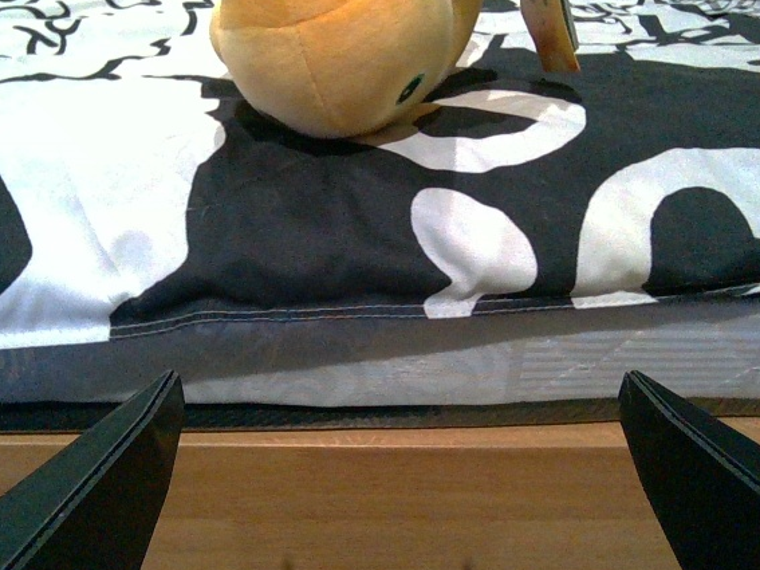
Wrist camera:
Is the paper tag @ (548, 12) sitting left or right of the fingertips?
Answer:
right
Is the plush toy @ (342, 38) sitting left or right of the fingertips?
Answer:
left
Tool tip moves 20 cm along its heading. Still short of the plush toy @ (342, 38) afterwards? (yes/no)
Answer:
No
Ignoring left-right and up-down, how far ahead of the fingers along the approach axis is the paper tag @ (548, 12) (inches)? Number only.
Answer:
9.4
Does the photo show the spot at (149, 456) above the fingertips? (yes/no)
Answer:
No
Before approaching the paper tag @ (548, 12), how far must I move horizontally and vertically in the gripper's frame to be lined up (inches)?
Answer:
right 3.8, up 1.9
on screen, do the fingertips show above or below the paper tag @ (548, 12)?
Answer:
Below
